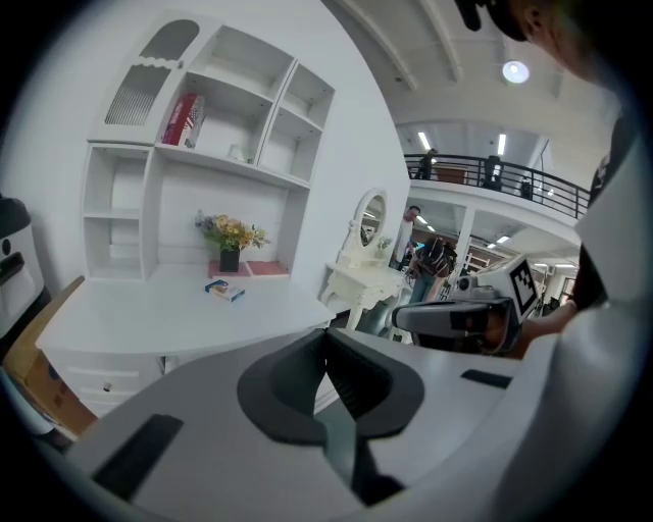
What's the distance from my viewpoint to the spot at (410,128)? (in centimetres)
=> 336.8 cm
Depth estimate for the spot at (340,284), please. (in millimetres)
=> 1304 mm
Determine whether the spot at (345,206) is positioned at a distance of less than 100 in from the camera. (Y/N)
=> Y
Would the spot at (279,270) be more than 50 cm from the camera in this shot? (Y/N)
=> Y
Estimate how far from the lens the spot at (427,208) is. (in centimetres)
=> 425.7 cm
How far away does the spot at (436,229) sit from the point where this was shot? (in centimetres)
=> 484.7 cm
